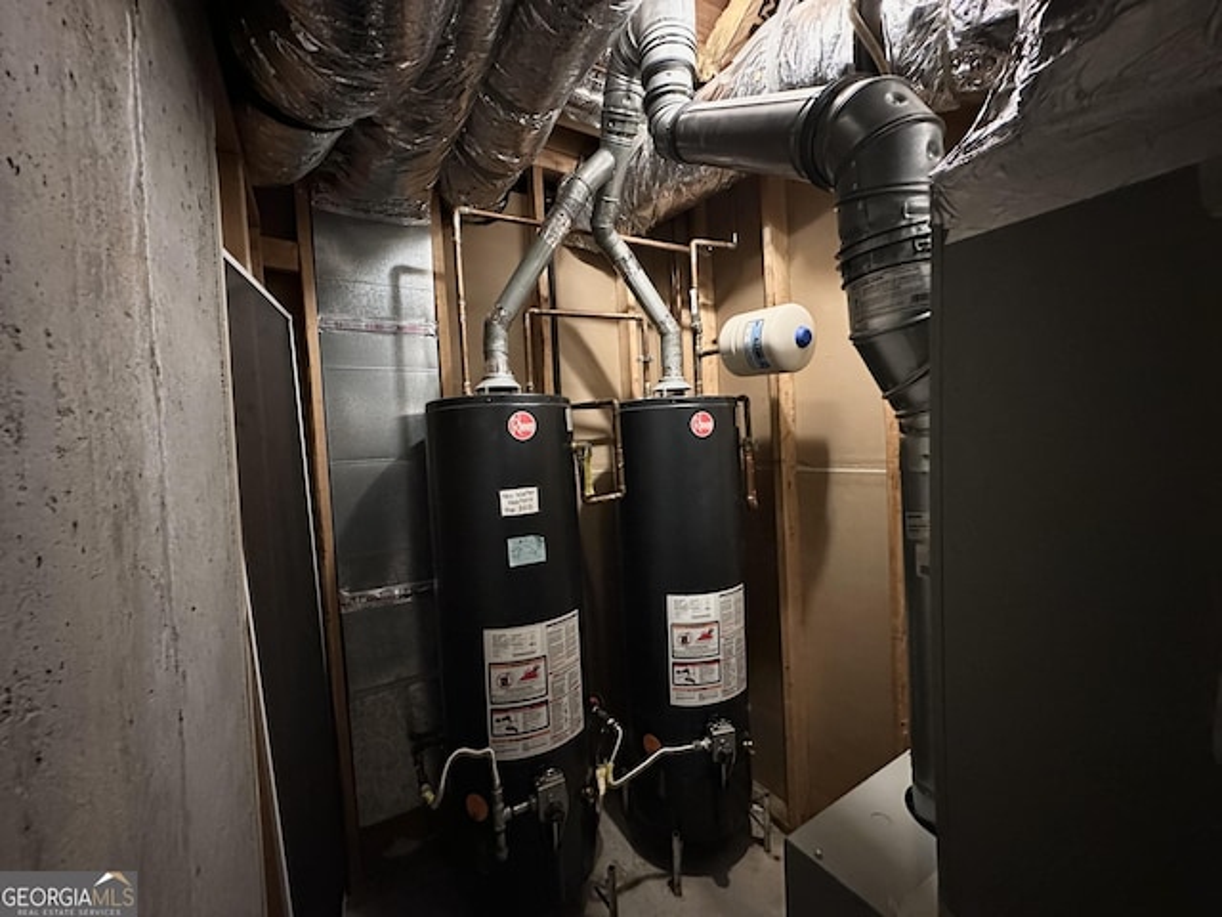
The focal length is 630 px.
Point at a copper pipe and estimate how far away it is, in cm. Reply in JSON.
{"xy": [577, 232], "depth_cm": 283.9}
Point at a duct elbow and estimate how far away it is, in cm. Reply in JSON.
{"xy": [869, 136], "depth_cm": 141.5}
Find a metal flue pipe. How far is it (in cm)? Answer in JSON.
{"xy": [535, 270], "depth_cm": 231.1}
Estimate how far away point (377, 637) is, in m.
2.413
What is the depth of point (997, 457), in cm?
98.9
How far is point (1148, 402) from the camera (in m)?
0.864
